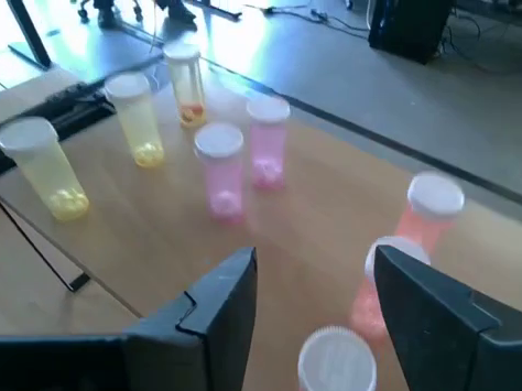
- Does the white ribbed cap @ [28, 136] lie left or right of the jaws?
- left
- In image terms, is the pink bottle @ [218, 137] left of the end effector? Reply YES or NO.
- YES
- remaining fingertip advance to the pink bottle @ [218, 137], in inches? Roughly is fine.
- roughly 4 inches
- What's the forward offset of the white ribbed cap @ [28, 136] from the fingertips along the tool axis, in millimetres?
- roughly 93 millimetres
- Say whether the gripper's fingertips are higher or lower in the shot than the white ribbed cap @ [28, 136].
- lower
